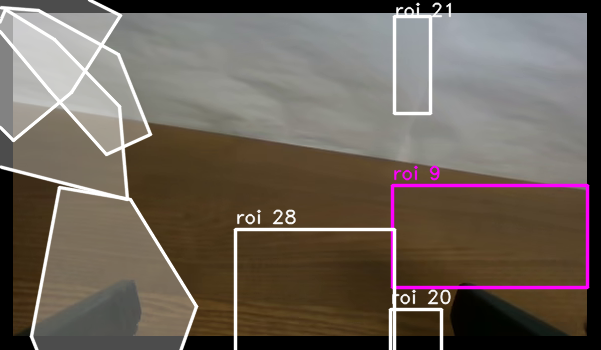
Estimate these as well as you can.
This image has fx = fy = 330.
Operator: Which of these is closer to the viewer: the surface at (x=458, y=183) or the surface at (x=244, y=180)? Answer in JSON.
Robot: {"estimate": "surface at (x=244, y=180)"}
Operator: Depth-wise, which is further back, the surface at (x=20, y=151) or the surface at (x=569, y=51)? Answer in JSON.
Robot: {"estimate": "surface at (x=569, y=51)"}
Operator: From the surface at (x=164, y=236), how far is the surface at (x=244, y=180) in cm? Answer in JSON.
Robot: {"estimate_cm": 16.3}
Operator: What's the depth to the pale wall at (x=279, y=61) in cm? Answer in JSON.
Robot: {"estimate_cm": 57.8}
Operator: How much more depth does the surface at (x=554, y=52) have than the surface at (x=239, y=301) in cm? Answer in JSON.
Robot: {"estimate_cm": 28.3}
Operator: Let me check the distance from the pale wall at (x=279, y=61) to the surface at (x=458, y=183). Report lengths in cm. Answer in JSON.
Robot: {"estimate_cm": 40.7}
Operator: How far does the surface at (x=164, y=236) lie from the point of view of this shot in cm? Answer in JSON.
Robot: {"estimate_cm": 35.8}
